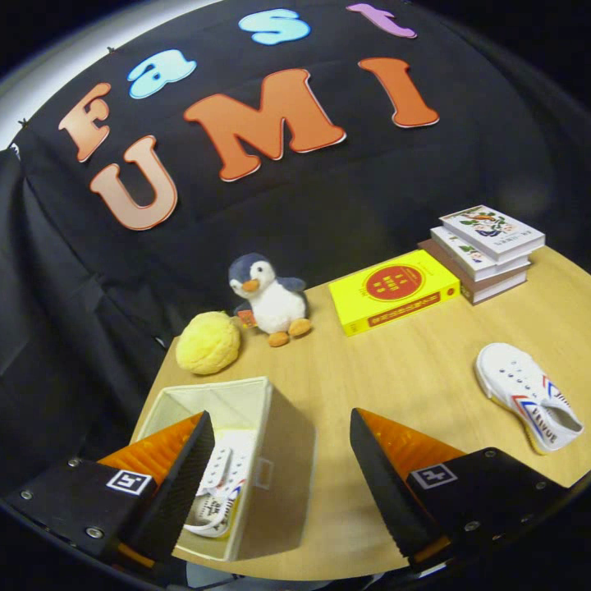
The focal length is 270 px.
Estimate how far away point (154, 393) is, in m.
0.625
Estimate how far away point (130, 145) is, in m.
0.575
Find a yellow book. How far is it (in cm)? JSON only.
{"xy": [391, 291], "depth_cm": 53.1}
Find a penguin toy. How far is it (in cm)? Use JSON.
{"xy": [269, 300], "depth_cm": 57.0}
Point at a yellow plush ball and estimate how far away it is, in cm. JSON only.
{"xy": [209, 342], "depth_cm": 56.1}
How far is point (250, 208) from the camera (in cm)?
70.0
